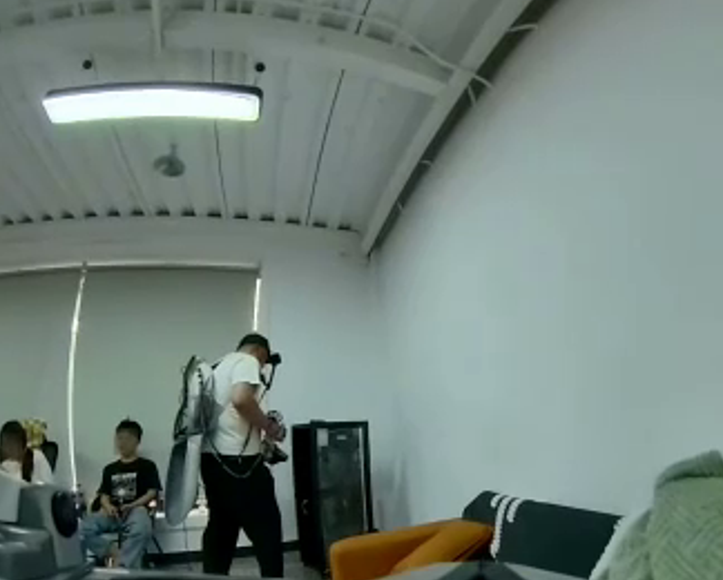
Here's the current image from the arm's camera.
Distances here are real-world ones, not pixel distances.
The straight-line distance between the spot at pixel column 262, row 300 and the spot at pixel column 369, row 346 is 1.02 m.
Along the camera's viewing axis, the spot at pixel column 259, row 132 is 2.46 m out.
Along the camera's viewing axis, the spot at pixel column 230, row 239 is 3.34 m out.
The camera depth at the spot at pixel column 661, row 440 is 0.49 m.
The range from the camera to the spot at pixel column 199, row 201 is 3.17 m.
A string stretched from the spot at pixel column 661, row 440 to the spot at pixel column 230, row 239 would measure 3.48 m.
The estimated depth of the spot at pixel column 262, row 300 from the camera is 3.15 m.
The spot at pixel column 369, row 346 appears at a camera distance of 3.04 m.
